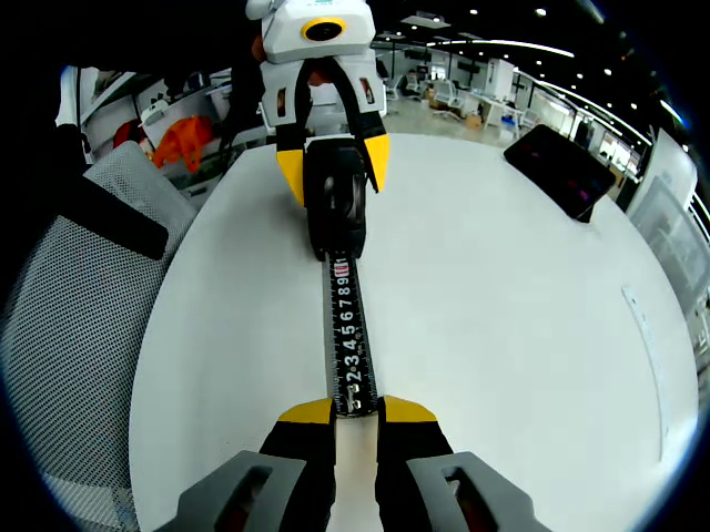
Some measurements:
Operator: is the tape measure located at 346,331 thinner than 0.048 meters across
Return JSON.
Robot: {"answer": true}
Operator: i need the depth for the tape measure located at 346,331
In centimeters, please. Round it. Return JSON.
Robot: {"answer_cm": 14}
